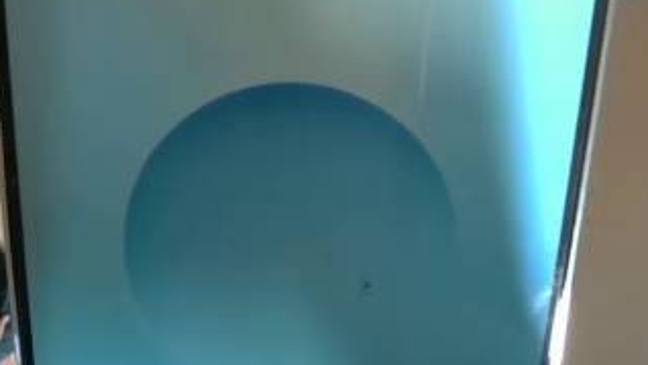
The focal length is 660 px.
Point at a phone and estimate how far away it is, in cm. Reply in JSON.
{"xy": [298, 19], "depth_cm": 7.4}
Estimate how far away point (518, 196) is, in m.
0.079
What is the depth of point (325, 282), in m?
0.083
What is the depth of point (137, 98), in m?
0.077
